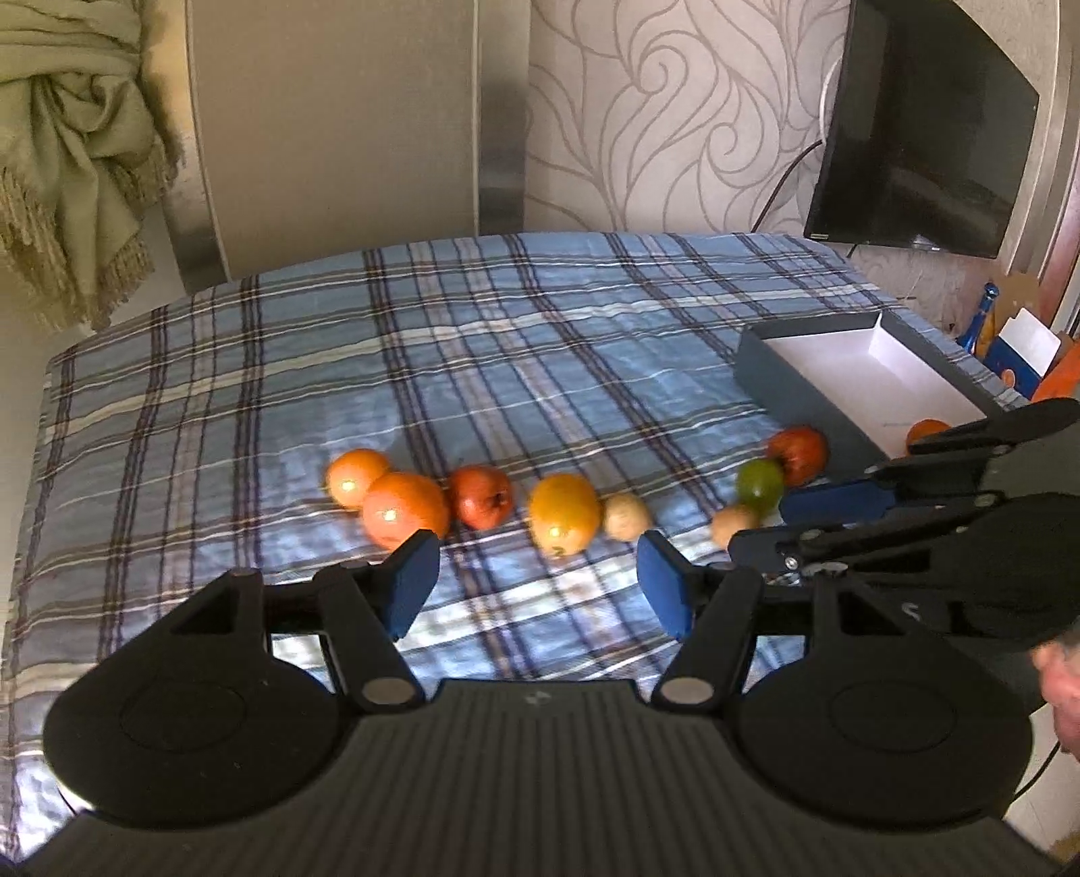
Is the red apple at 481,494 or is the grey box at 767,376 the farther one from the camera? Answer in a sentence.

Comparing the grey box at 767,376 and the red apple at 481,494, the more distant object is the grey box.

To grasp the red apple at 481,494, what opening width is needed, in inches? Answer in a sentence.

A grasp on the red apple at 481,494 requires a jaw opening of about 1.1 in.

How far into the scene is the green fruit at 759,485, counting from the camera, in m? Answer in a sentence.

In this image, the depth of the green fruit at 759,485 is roughly 0.240 m.

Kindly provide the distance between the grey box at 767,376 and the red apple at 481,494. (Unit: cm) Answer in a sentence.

Going straight from the grey box at 767,376 to the red apple at 481,494 covers 19.9 cm.

